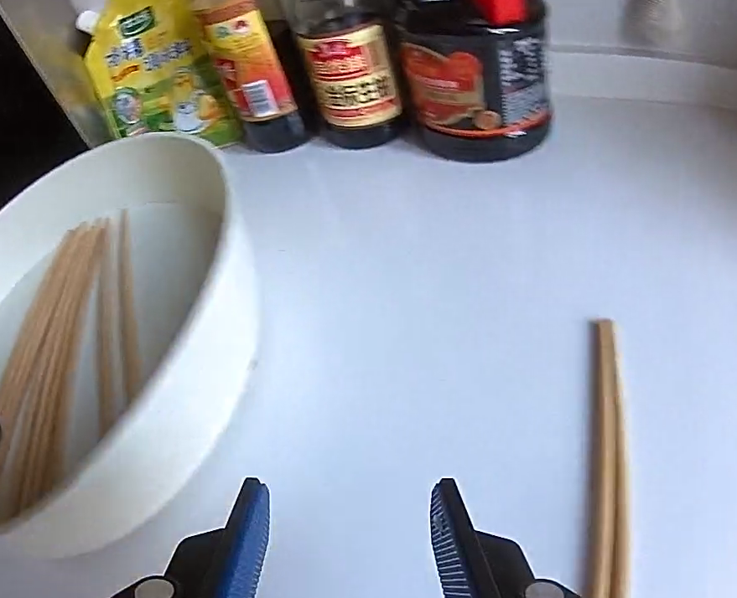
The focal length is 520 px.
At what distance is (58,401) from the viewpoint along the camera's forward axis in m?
0.260

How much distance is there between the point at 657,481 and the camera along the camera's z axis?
0.192 meters

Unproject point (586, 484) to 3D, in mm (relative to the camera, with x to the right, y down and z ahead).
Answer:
(96, 77, 199)

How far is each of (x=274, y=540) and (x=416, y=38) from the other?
11.43 inches

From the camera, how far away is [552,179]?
321 millimetres

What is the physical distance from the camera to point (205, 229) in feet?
1.060

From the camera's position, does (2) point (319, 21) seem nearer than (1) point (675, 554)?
No

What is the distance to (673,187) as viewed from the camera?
298mm

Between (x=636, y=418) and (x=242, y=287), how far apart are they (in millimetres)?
196

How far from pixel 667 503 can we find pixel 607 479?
3.2 cm

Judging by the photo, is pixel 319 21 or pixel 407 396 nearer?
pixel 407 396

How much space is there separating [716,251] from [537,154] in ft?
0.456

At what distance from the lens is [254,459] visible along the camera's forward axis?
0.789ft

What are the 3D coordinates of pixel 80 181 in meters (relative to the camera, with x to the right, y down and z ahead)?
(-0.216, -0.097, 0.343)

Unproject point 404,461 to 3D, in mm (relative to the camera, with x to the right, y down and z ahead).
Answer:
(17, 73, 225)

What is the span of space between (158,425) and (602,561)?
187 millimetres

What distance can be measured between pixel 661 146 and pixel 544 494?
10.78 inches

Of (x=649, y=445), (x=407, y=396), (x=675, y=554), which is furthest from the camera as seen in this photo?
(x=407, y=396)

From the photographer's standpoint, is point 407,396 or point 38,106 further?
point 38,106

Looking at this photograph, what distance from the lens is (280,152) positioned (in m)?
0.408

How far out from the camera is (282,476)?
232mm

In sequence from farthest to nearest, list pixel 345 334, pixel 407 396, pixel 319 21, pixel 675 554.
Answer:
pixel 319 21 > pixel 345 334 > pixel 407 396 > pixel 675 554

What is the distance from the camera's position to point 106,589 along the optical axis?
0.679ft
